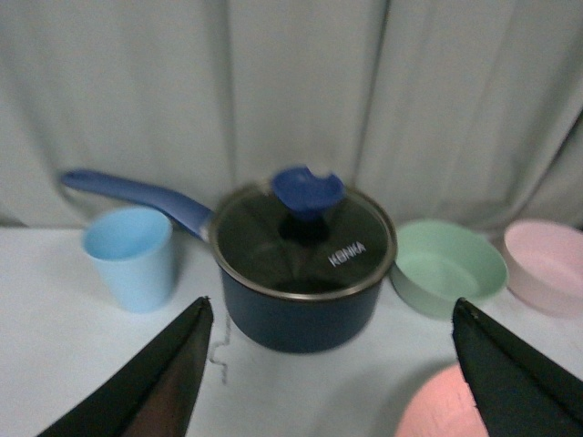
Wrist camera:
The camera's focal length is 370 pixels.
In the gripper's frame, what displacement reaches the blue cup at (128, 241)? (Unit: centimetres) It's 17 centimetres to the left, 13 centimetres down and 23 centimetres forward.
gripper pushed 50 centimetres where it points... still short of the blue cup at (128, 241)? nope
